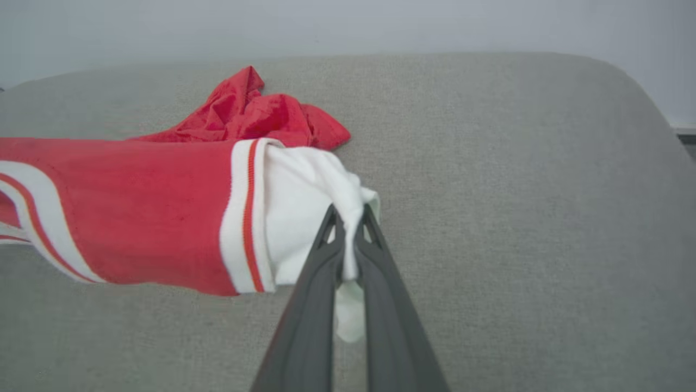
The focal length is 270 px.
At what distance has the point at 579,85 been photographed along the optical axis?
30.7 centimetres

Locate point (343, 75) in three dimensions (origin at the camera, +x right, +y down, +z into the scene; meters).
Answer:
(-0.003, -0.152, 0.345)

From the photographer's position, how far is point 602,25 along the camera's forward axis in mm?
426

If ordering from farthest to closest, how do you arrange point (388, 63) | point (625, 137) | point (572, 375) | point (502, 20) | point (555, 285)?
point (502, 20) → point (388, 63) → point (625, 137) → point (555, 285) → point (572, 375)

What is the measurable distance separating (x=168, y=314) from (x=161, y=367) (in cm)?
3.9

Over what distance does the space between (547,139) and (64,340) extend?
19.02 inches

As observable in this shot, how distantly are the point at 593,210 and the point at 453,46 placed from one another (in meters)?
0.40

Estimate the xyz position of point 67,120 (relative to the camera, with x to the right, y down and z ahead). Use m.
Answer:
(-0.393, -0.102, 0.358)

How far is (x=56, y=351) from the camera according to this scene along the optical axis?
210 mm

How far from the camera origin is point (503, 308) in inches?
7.64

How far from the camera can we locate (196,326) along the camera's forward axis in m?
0.21

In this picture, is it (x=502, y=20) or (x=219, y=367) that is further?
(x=502, y=20)

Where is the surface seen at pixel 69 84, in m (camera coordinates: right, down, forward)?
(-0.469, -0.184, 0.428)

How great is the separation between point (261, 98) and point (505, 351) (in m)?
0.30

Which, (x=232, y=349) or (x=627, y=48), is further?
(x=627, y=48)

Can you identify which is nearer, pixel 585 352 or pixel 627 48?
pixel 585 352

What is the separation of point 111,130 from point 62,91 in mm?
208

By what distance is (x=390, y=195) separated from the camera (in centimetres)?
24.1

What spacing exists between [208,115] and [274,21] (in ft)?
1.04

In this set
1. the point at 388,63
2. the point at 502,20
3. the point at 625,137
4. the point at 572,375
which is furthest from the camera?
the point at 502,20

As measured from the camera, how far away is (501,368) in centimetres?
17.8

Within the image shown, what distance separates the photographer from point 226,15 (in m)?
0.49

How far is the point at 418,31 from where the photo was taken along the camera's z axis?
48.0cm
